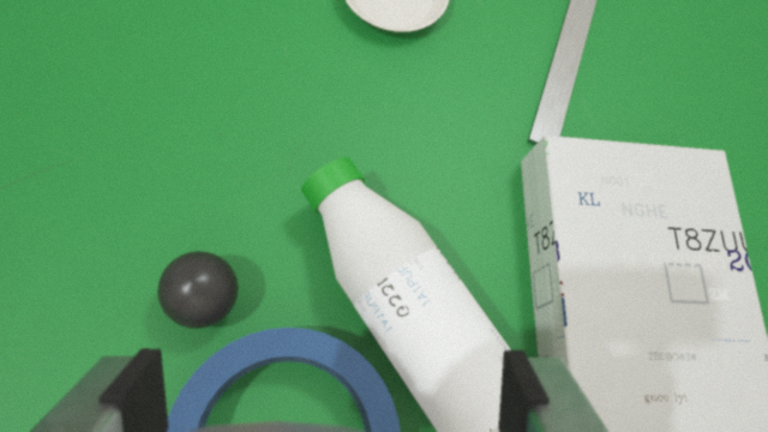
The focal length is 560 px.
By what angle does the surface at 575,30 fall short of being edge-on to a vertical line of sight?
Approx. 90°
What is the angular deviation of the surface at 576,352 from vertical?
Approx. 90°
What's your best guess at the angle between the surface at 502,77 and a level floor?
Approx. 0°
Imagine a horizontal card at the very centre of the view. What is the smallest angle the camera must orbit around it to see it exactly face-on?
Approx. 22°
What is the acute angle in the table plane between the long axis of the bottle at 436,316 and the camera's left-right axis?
Approx. 55°
